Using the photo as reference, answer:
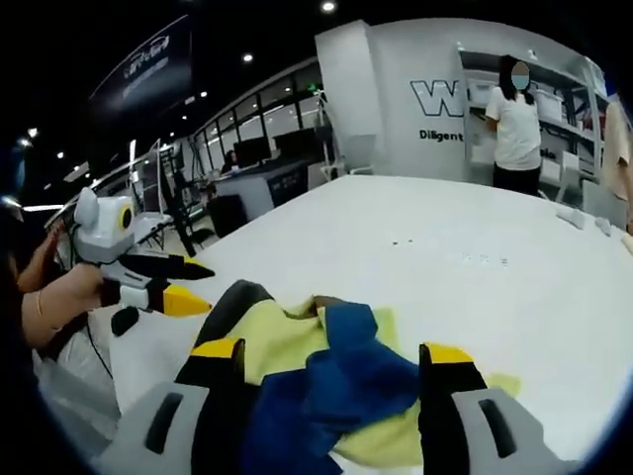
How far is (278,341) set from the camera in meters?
0.200

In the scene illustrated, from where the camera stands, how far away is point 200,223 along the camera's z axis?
10.663 ft

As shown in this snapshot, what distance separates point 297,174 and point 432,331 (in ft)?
7.505

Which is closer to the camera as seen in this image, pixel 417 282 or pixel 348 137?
pixel 417 282

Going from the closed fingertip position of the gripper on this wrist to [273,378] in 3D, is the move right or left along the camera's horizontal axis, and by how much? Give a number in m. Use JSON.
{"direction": "left", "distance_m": 0.062}

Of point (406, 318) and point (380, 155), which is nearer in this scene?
point (406, 318)

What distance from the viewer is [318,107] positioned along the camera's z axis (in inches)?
83.26

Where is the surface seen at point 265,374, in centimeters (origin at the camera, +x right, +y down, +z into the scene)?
(-6.2, 12.5, 17.2)

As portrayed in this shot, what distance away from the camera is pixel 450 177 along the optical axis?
2076 millimetres

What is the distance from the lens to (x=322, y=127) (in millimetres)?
2220

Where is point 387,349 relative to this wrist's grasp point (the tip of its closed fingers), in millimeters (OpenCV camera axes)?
(41, 35, 37)

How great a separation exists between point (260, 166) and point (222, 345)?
9.162 feet

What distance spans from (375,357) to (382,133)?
2389 mm

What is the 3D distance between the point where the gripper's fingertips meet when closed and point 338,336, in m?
0.084

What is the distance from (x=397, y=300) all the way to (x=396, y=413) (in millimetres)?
170

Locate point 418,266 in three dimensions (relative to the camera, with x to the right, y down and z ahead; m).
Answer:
(0.155, 0.032, 0.335)

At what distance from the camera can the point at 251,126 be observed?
12.411 ft

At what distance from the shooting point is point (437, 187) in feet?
2.311

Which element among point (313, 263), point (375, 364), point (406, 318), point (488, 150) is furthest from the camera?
point (488, 150)

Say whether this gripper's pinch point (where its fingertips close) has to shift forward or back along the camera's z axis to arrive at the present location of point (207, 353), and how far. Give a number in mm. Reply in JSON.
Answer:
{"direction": "back", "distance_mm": 46}

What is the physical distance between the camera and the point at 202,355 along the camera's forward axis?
8.0 cm

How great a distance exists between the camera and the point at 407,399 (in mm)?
133

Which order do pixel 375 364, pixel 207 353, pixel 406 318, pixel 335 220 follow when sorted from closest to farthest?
pixel 207 353
pixel 375 364
pixel 406 318
pixel 335 220

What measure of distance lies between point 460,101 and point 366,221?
231.8 centimetres

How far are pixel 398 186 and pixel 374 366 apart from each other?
0.743 metres

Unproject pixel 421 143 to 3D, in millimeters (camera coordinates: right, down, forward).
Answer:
(1108, -1234, 2082)

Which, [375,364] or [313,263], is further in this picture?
[313,263]
